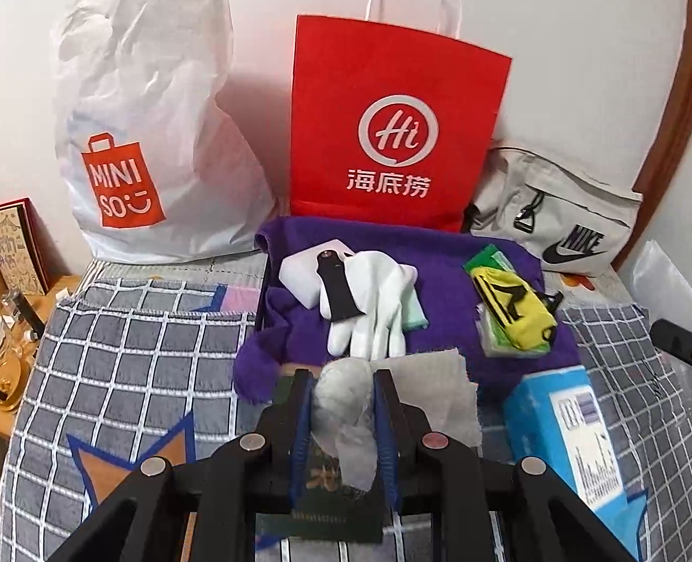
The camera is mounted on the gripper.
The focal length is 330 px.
[request] Say the depth of the point at x=191, y=331. Give it in metres. Answer in a sentence.
[reply] I'd estimate 0.297 m.
[request] Along the viewing direction, how far away is the point at x=172, y=389? Give it in metres. Answer in a sentence.
[reply] I'd estimate 0.251 m.
[request] Which lies at the greater depth: the point at x=239, y=117 or the point at x=431, y=131? Answer in a sentence.
[reply] It would be the point at x=239, y=117.
[request] Give the 3D distance separating the point at x=431, y=131 and the point at x=274, y=341. Give it in metres. Tell me briefly.
[reply] Close to 0.269 m.
[request] I want to know how far the point at x=431, y=28 is from the point at x=239, y=117. Give it in metres. Tell me briefly.
[reply] 0.288 m
[request] Tell me the distance from the camera to the point at x=496, y=148. Give it in metres. Answer in a sentence.
[reply] That's 0.382 m.
[request] Let me know whether the point at x=431, y=28 is farther from the camera than 0.6 m.
[reply] nope
